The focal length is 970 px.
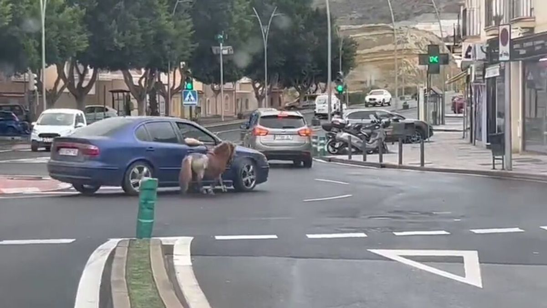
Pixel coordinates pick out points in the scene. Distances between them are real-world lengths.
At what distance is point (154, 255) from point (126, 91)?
212ft

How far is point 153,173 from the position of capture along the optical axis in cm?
1727

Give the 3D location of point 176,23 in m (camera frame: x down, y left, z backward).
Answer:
(-7.87, 5.89, -58.94)

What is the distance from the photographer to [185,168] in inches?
672

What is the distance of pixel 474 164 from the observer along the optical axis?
27.0 m

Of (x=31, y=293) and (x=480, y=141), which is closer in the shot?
(x=31, y=293)

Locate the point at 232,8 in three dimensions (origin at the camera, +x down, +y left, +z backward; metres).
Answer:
(-9.77, 2.78, -65.56)

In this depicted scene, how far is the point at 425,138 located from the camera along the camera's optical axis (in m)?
42.7

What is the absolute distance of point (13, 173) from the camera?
24.0m

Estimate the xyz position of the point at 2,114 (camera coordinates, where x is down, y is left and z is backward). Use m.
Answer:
(-1.95, 13.51, -48.44)

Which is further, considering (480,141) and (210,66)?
(210,66)

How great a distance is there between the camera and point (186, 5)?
63.6m

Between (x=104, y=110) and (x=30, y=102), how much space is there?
4352 mm

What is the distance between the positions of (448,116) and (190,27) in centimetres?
2554

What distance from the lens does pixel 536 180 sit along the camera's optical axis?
21.9m

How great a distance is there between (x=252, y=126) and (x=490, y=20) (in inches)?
461

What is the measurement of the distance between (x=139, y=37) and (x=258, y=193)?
3720 centimetres

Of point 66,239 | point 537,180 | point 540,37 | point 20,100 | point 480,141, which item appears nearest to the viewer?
point 66,239

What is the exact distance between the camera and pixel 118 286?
7.92 m

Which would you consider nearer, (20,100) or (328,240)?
(328,240)

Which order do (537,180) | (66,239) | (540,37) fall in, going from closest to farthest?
(66,239) < (537,180) < (540,37)

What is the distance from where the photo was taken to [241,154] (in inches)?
726

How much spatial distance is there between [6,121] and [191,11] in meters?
19.9
